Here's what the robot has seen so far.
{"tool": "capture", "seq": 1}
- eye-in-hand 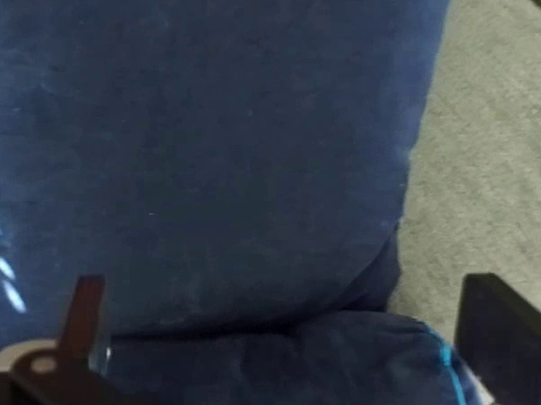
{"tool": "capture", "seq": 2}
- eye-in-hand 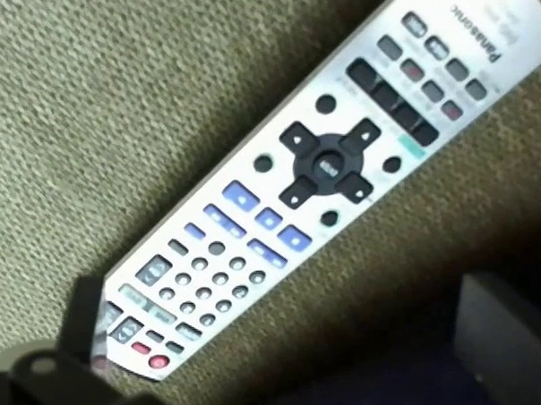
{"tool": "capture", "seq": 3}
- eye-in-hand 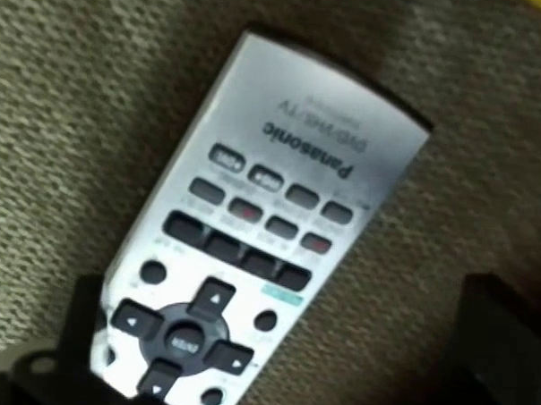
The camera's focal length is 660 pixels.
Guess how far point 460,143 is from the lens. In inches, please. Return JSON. {"answer_in": 7.4}
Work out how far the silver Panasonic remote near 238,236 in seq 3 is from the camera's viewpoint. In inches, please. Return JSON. {"answer_in": 6.3}
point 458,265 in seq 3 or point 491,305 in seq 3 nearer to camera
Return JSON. {"answer": "point 491,305 in seq 3"}
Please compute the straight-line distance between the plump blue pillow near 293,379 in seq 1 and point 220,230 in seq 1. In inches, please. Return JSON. {"answer_in": 5.2}
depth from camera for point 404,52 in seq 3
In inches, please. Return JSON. {"answer_in": 6.9}
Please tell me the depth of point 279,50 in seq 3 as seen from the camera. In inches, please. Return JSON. {"answer_in": 5.6}
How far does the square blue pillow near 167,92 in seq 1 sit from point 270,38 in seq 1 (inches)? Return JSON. {"answer_in": 2.9}
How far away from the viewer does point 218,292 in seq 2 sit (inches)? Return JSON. {"answer_in": 9.8}
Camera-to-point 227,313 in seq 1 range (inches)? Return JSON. {"answer_in": 21.3}
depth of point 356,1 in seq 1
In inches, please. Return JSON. {"answer_in": 18.2}
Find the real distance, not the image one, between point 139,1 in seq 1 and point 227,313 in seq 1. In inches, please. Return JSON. {"answer_in": 10.4}
